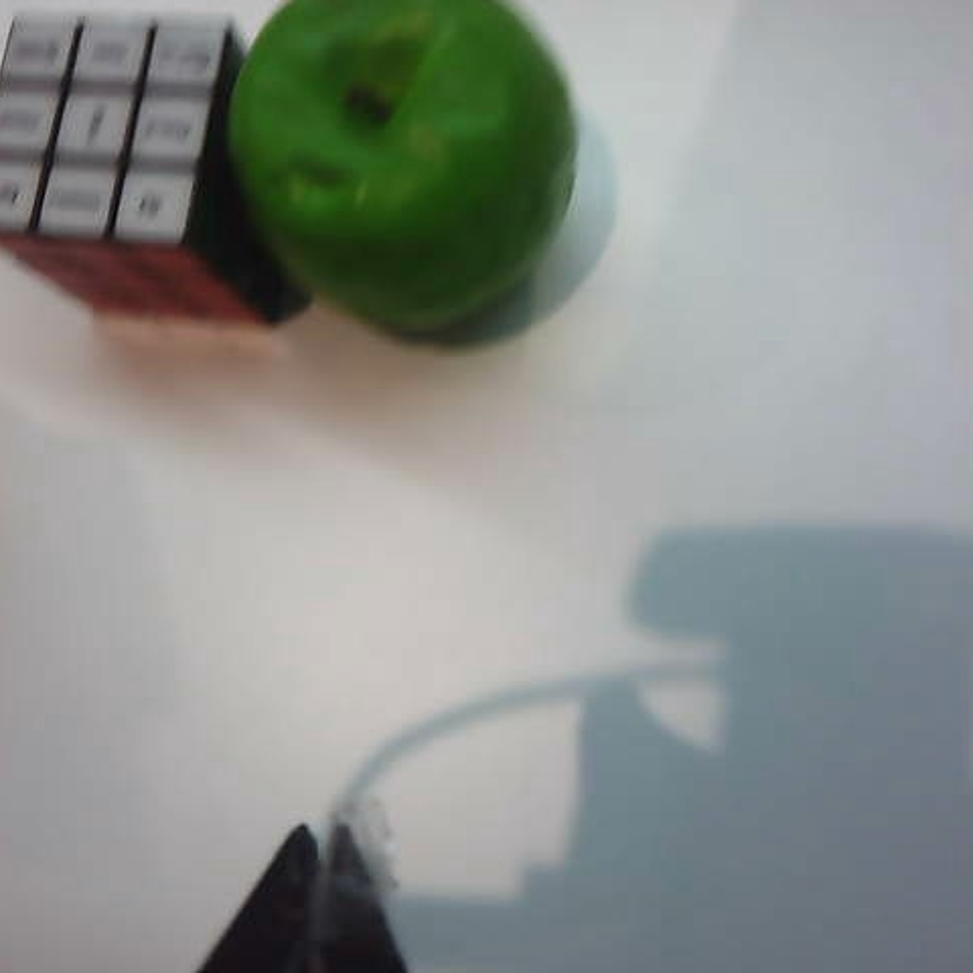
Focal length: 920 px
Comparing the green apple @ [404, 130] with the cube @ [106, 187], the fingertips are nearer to the green apple.
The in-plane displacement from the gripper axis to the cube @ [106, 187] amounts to 6.4 cm left and 2.9 cm up.
